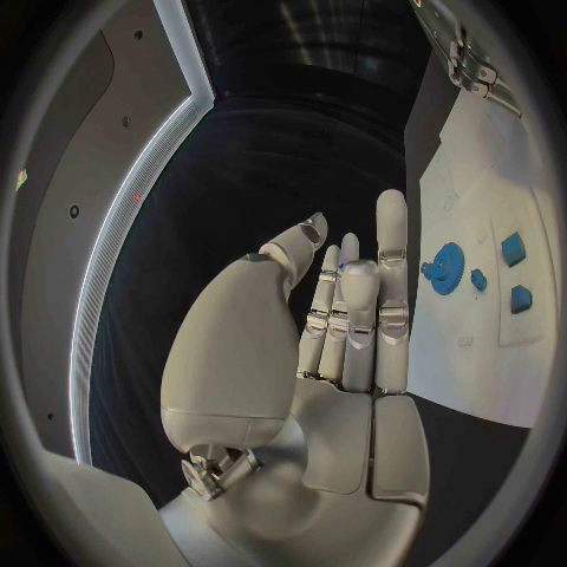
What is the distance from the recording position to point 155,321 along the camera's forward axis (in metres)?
0.625

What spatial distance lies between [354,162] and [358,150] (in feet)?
0.310

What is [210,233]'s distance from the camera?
2.243ft

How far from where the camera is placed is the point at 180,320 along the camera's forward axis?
0.608 m

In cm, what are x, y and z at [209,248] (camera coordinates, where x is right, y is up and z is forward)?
(-34.1, 12.5, 66.5)

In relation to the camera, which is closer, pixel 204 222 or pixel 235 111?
pixel 204 222

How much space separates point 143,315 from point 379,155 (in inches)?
57.08

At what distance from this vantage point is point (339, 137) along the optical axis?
0.732m

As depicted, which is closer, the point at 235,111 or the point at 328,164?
the point at 328,164

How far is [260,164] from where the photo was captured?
74.1 centimetres

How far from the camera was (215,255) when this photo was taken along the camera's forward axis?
0.652 meters

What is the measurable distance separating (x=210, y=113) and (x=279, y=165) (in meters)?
1.027

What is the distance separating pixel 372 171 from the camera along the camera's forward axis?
25.71 inches

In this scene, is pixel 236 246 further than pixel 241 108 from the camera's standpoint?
No

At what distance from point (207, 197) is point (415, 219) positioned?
88.3 centimetres

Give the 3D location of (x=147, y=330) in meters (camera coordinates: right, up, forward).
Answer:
(-0.708, -0.192, 0.622)

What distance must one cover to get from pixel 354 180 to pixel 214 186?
0.719 meters

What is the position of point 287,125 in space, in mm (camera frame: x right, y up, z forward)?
(12, 776, 802)

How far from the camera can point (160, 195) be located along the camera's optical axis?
2.769ft

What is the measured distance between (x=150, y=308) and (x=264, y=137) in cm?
99.2

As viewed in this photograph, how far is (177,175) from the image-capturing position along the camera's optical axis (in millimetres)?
858
